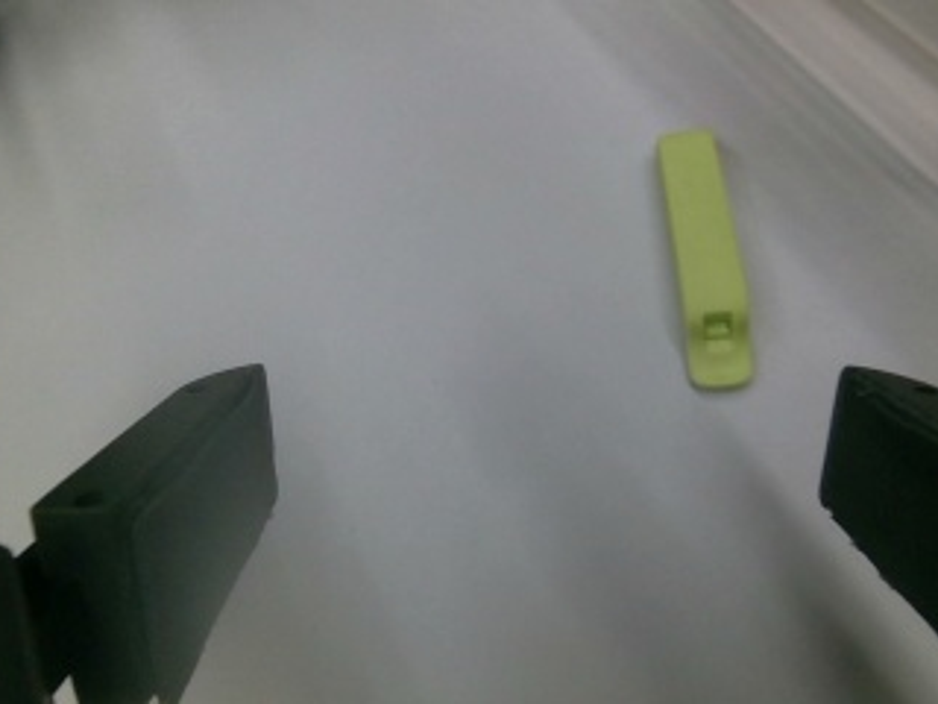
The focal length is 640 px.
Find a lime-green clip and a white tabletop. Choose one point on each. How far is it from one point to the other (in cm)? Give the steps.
Lime-green clip: pixel (707, 256), depth ≈ 13.9 cm
White tabletop: pixel (353, 294), depth ≈ 17.0 cm
Offset across the image ≈ 8.4 cm
Depth offset = 17.0 - 13.9 = 3.1 cm
Total distance = √(offset across the image² + depth offset²) = √(8.4² + 3.1²) = 9.0 cm
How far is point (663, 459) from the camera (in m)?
0.13
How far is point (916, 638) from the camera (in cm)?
11.2
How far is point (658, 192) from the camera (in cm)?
16.0
